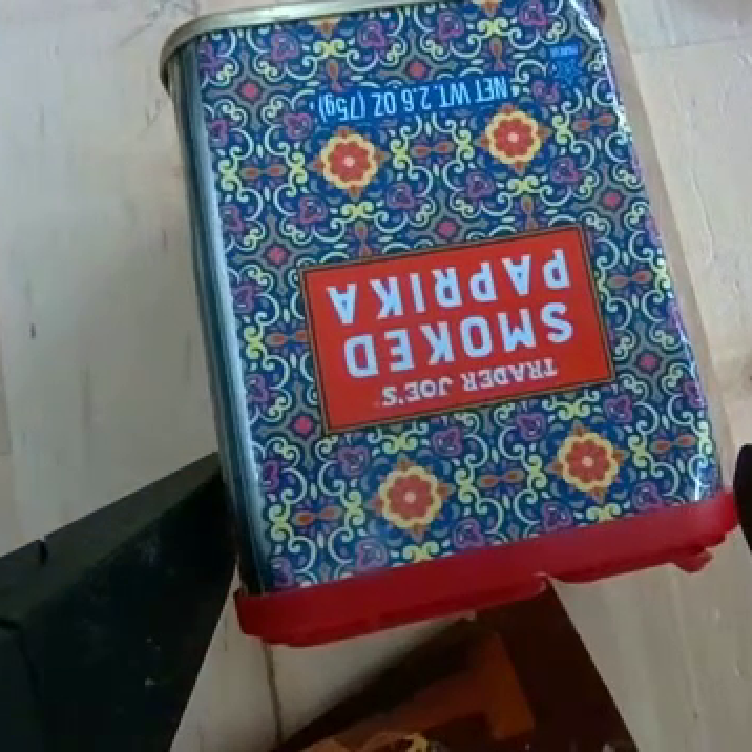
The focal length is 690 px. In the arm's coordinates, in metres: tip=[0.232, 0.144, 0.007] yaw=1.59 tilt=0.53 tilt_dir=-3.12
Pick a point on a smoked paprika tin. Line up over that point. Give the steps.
Smoked paprika tin: pixel (469, 450)
Where the gripper would land: (509, 485)
Error right in the picture ~ -0.008 m
Error up in the picture ~ 0.004 m
Picture right, in the arm's axes = (cos(yaw), sin(yaw)) = (cos(1.59), sin(1.59)) = (-0.019, 1.000)
Picture up, in the arm's axes = (-sin(yaw), cos(yaw)) = (-1.000, -0.019)
Move = error right * picture right + error up * picture up = -0.008 * (-0.019, 1.000) + 0.004 * (-1.000, -0.019) = (-0.004, -0.008) m
Goal = tip + move = (0.232, 0.144) + (-0.004, -0.008) = (0.228, 0.136) m
Length of the move = sqrt((-0.004)**2 + (-0.008)**2) = 0.009 m
Lined up before the move (within 0.02 m)? 0.009 < 0.02, so yes
